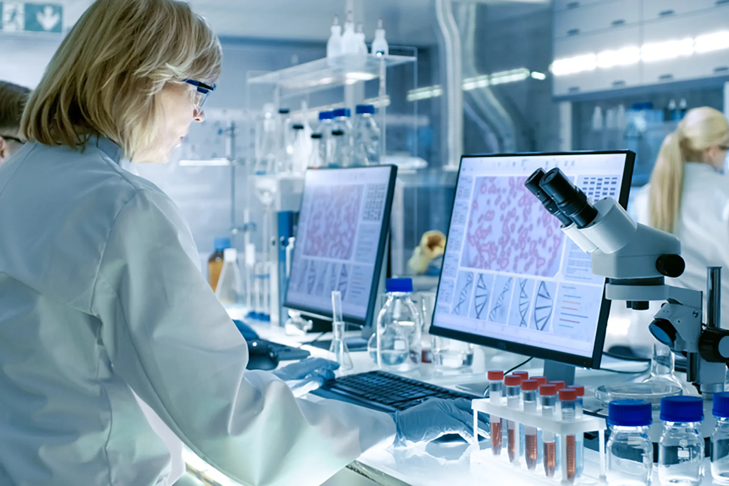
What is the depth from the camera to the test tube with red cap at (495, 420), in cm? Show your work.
Edges: (495, 370), (495, 455)
True size parallel to the image plane ≈ 11.7 cm
Size in the image = 455 − 370 = 85 px
Focal length ≈ 780 px
Distance from the camera = focal length × true size / size in the image = 780 × 11.7 / 85 = 107.4 cm
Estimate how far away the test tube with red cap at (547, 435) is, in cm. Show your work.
Edges: (547, 383), (553, 477)
True size parallel to the image plane ≈ 11.8 cm
Size in the image = √((553 − 547)² + (477 − 383)²) = 94 px
Distance from the camera = focal length × true size / size in the image = 780 × 11.8 / 94 = 97.9 cm
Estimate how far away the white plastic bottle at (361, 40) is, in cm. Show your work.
Edges: (357, 23), (362, 54)
True size parallel to the image plane ≈ 11.8 cm
Size in the image = √((362 − 357)² + (54 − 23)²) = 31 px
Distance from the camera = focal length × true size / size in the image = 780 × 11.8 / 31 = 296.9 cm
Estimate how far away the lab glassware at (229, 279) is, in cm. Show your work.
Edges: (225, 248), (234, 304)
True size parallel to the image plane ≈ 20.6 cm
Size in the image = √((234 − 225)² + (304 − 248)²) = 57 px
Distance from the camera = focal length × true size / size in the image = 780 × 20.6 / 57 = 281.9 cm
